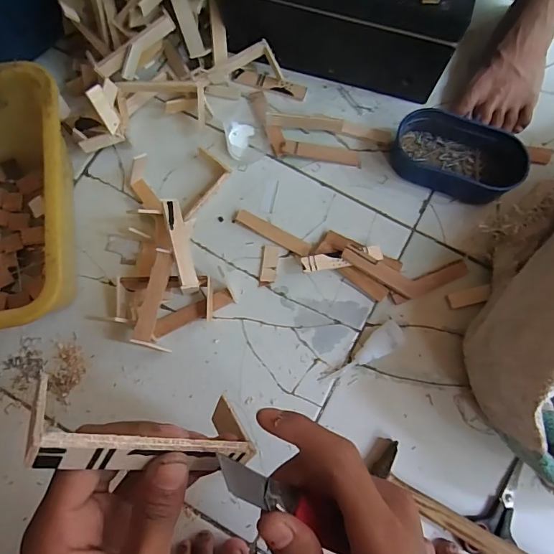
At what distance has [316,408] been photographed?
0.46 meters

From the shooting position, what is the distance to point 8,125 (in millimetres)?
465

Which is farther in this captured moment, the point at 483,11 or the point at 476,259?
the point at 483,11

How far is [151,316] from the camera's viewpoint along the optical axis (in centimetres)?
43.7

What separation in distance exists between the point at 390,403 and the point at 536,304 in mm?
181

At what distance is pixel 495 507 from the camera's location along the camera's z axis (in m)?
0.44

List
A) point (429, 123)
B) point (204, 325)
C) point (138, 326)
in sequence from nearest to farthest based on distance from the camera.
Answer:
point (138, 326)
point (204, 325)
point (429, 123)

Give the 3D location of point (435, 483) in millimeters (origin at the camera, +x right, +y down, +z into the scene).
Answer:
(172, 223, 450)

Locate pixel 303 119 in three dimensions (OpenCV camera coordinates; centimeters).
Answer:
(3.4, -20.2, 53.3)

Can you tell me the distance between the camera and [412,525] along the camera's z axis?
208 millimetres

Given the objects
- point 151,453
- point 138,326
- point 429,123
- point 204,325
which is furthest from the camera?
point 429,123

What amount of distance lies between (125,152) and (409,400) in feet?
1.50

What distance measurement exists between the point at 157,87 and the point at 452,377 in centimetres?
49.6

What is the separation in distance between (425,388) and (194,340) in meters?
0.27

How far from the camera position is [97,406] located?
0.46 metres

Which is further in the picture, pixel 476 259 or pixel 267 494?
pixel 476 259

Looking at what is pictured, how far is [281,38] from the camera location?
52.5 centimetres

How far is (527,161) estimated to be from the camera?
1.612ft

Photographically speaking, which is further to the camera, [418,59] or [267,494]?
[418,59]

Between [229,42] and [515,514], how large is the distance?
0.64 meters

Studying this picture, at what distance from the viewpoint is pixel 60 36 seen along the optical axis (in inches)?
22.26

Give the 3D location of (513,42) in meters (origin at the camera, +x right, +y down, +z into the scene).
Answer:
(0.292, -0.290, 0.514)

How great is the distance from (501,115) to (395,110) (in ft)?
0.44
